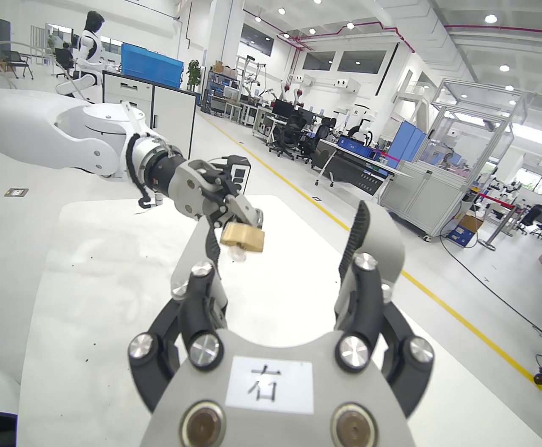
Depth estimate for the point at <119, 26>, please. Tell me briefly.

Estimated at 194.6 inches.

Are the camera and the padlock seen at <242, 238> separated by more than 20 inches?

No.

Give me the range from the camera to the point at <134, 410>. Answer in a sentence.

The depth is 7.5 inches.

